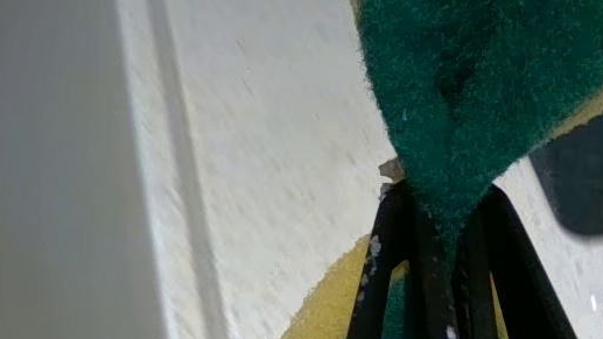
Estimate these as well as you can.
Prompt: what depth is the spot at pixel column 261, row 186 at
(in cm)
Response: 36.7

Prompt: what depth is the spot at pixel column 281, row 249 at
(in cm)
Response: 34.7

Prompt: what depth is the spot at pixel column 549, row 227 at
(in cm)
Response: 33.0

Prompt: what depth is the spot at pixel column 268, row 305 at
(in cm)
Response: 33.4

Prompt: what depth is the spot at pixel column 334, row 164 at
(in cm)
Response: 36.6

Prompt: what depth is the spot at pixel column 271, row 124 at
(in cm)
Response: 38.5

